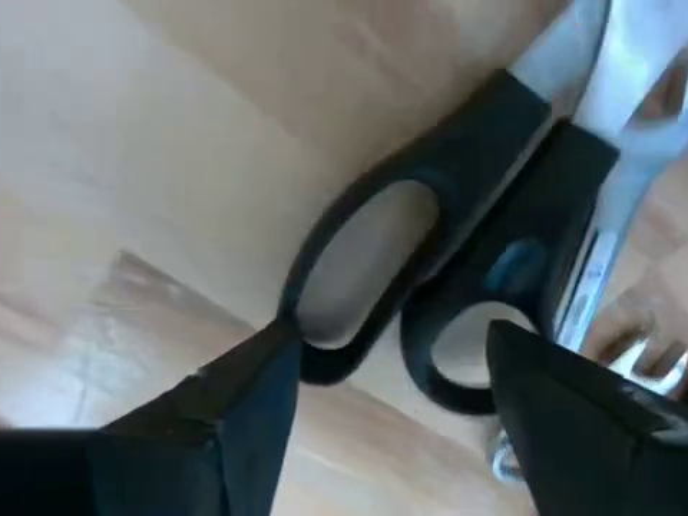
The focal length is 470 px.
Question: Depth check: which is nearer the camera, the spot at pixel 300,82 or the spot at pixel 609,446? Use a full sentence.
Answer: Of the spot at pixel 609,446 and the spot at pixel 300,82, the one nearer the lens is the spot at pixel 609,446.

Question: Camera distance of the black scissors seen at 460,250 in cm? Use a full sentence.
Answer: The camera sees the black scissors seen at 460,250 at a depth of 10.3cm.

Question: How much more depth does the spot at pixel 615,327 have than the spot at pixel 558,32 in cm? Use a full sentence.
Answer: Along the optical axis, the spot at pixel 615,327 is offset behind the spot at pixel 558,32 by 3.7cm.

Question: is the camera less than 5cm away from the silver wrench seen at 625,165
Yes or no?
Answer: no

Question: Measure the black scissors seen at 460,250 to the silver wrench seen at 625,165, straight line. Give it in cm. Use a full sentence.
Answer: Going straight from the black scissors seen at 460,250 to the silver wrench seen at 625,165 covers 4.0cm.

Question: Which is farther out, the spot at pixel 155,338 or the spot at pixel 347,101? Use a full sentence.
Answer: Between the spot at pixel 155,338 and the spot at pixel 347,101, the more distant from the lens is the spot at pixel 155,338.

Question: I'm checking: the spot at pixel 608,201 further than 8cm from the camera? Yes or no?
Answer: yes

